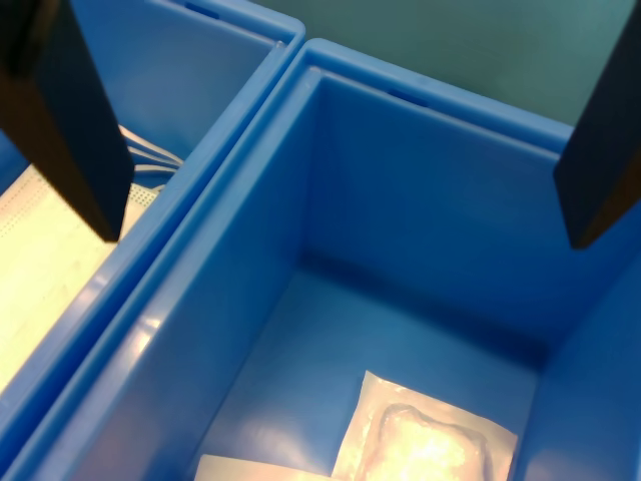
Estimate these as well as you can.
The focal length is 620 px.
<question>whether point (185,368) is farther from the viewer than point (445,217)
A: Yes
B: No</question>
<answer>B: No</answer>
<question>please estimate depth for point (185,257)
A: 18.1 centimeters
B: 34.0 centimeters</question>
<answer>A: 18.1 centimeters</answer>
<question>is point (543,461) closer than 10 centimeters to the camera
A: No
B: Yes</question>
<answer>A: No</answer>
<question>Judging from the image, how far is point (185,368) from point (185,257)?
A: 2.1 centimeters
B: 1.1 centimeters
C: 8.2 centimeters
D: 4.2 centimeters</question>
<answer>D: 4.2 centimeters</answer>
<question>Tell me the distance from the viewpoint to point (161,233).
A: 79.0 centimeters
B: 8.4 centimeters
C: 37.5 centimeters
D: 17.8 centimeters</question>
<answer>D: 17.8 centimeters</answer>
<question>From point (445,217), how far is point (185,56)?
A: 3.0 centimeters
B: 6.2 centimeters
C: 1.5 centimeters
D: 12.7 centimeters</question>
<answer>D: 12.7 centimeters</answer>
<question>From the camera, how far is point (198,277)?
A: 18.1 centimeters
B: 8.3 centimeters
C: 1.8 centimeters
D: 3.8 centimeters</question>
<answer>A: 18.1 centimeters</answer>
